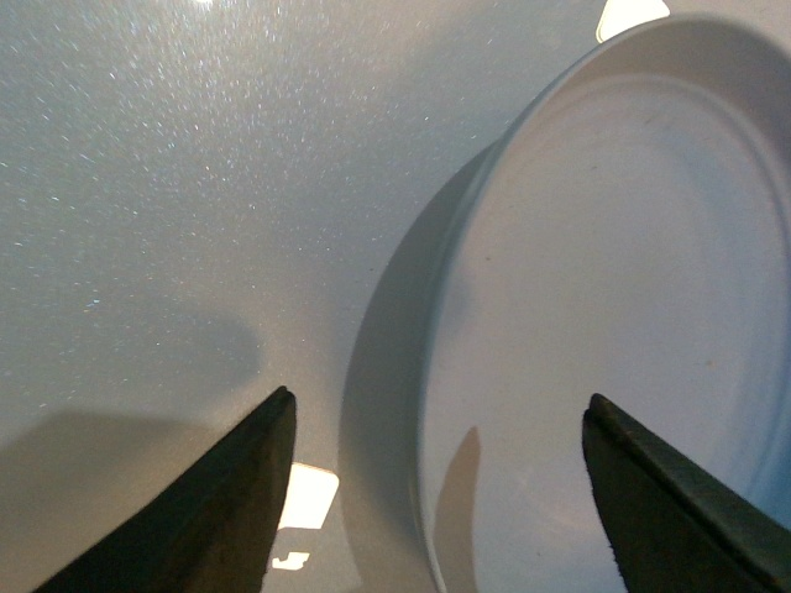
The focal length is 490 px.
Q: State whether the plate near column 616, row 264 appears left or right of the gripper.
A: Confirmed: right.
Q: How far ahead, along the approach direction, is the plate from the gripper fingers? Answer in inches.
A: Looks like 2.3 inches.
